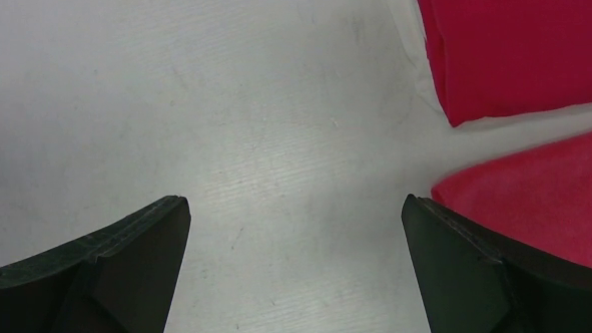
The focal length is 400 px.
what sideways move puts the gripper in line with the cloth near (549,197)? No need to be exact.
Right: 20 centimetres.

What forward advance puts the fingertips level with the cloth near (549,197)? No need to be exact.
Approximately 9 centimetres.

